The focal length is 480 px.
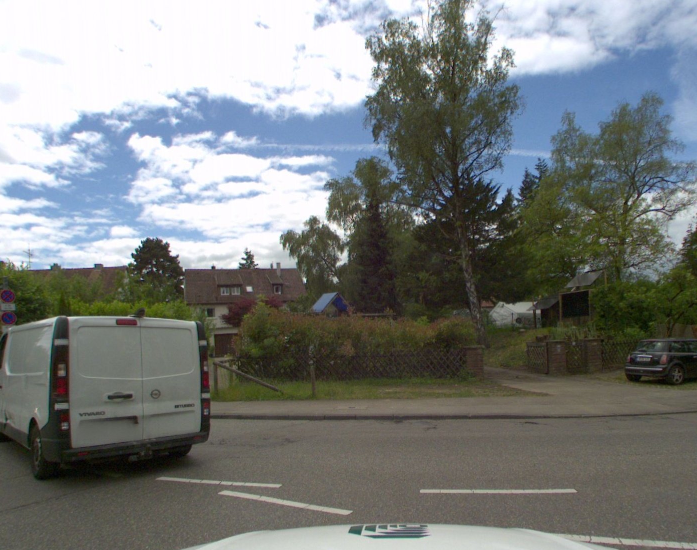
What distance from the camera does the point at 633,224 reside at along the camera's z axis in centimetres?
2486

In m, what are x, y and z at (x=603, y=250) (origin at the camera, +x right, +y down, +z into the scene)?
(14.32, -1.36, 26.55)

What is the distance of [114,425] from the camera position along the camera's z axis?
542cm

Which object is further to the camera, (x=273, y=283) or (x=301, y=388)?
(x=273, y=283)

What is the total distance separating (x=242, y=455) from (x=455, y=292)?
18.2 meters

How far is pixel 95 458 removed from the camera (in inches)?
205

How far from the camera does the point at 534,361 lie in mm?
18923

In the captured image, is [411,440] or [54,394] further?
[411,440]

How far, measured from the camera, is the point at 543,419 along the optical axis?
30.1 ft

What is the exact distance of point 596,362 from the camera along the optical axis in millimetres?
16863

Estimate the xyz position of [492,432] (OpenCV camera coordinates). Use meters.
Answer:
(2.51, 2.69, 7.98)

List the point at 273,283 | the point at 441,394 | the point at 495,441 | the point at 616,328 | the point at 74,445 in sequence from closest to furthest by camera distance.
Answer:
the point at 74,445 < the point at 495,441 < the point at 441,394 < the point at 616,328 < the point at 273,283

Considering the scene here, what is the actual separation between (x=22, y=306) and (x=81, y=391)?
1608 cm

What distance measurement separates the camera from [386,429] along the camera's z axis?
8579mm

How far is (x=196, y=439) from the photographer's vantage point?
232 inches

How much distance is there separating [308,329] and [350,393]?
310cm

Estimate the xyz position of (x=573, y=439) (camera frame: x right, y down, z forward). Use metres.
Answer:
(3.48, 2.49, 7.00)

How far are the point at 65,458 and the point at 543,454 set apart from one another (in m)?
5.72

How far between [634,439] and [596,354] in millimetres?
11067

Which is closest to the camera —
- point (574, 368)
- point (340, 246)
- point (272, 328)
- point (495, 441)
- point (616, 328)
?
point (495, 441)

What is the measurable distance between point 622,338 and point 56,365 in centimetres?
2020

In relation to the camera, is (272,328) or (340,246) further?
(340,246)

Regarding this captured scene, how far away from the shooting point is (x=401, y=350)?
52.6ft
